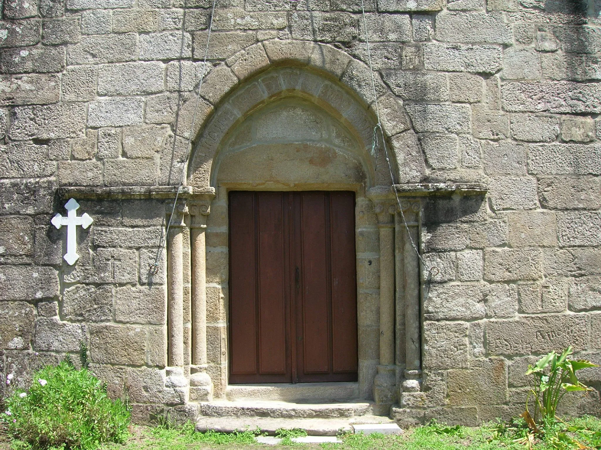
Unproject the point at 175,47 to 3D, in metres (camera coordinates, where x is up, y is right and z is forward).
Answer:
(1.42, -1.00, 4.23)

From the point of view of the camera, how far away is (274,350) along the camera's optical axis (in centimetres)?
454

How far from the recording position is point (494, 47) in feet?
14.1

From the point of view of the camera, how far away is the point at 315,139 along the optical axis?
14.9 ft

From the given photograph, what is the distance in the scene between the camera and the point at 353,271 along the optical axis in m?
4.55

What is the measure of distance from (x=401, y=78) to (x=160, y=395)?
313 centimetres

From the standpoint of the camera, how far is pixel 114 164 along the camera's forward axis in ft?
13.8

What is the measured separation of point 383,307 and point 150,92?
256cm

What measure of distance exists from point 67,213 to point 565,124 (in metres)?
4.07

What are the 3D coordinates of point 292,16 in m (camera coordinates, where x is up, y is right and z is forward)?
(1.68, -0.07, 4.26)

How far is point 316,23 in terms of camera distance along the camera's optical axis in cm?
426

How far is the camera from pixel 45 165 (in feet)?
14.0

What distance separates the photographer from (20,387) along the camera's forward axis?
4180mm

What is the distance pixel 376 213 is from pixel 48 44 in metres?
3.02

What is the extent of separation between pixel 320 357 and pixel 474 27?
302 cm

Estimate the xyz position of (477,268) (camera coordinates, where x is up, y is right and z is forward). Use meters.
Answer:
(-0.35, 1.40, 4.17)

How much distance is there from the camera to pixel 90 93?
426 centimetres

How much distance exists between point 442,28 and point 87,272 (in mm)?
3443
